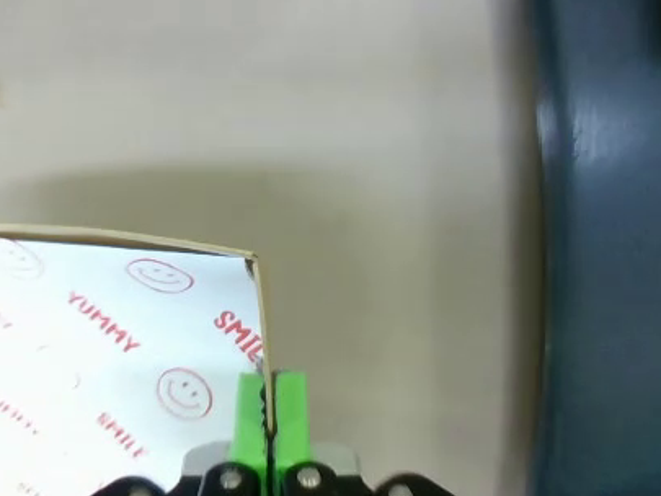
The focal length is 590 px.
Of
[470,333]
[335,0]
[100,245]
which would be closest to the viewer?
[100,245]

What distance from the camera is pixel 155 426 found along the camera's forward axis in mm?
156

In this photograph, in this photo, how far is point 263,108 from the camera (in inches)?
8.74

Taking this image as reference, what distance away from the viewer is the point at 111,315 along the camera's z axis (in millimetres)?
142

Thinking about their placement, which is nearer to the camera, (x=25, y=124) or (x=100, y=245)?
(x=100, y=245)

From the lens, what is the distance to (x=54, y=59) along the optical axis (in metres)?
0.219

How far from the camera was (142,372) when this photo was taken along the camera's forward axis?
5.86 inches

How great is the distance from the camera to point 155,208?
23.3 centimetres

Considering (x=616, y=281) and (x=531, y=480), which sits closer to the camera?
(x=616, y=281)

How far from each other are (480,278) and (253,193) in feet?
0.319

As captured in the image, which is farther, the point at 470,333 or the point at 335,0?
the point at 470,333

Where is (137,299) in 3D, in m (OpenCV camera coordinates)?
(-0.047, 0.013, 0.141)

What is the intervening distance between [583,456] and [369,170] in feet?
0.547

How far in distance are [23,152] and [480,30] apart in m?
0.196

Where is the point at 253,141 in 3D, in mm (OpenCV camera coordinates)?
(-29, -41, 225)

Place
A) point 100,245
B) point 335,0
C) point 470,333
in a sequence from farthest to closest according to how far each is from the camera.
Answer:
point 470,333 > point 335,0 > point 100,245

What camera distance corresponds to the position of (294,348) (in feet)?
0.807

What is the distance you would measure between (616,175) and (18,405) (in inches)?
9.06

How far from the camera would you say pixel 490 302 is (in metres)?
0.239

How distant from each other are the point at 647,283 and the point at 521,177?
7.5cm

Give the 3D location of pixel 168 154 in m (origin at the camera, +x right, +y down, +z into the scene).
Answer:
(-0.064, -0.038, 0.228)

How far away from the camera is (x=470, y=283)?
0.777 feet

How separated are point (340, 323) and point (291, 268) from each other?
0.031 meters
